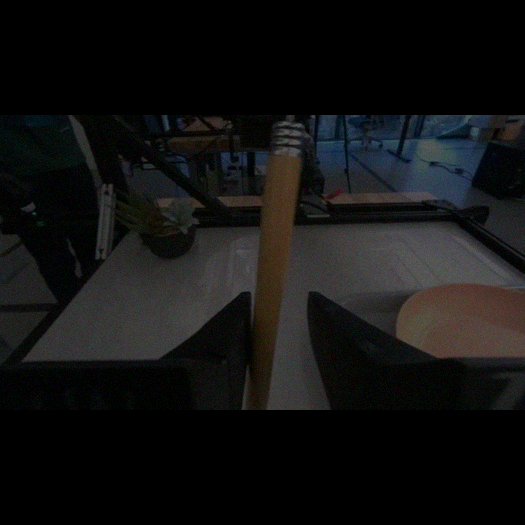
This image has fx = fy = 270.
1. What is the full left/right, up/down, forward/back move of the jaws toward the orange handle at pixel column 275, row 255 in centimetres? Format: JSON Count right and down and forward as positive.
{"right_cm": -0.6, "down_cm": -2.9, "forward_cm": -1.9}
